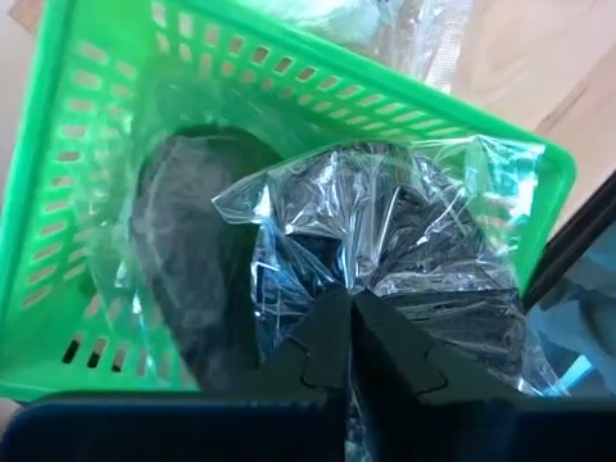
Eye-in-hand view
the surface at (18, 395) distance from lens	11 cm
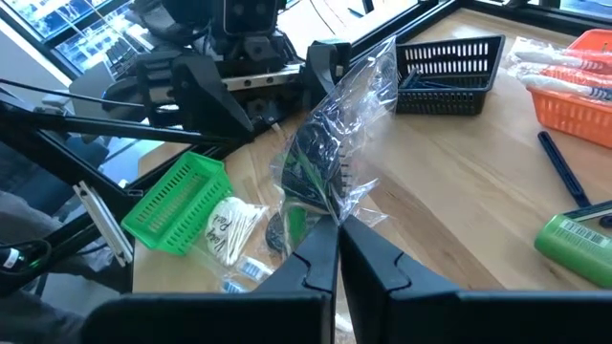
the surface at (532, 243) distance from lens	29 cm
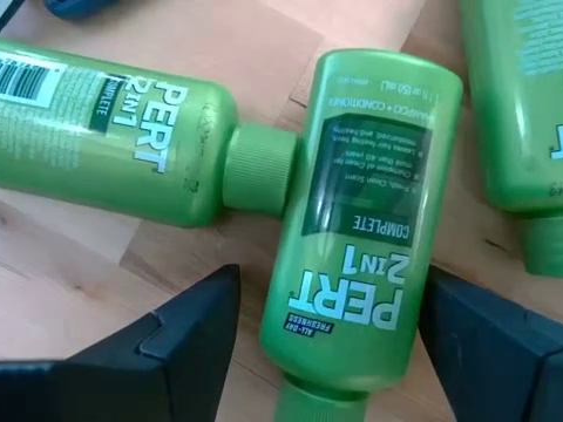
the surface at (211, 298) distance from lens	8 cm
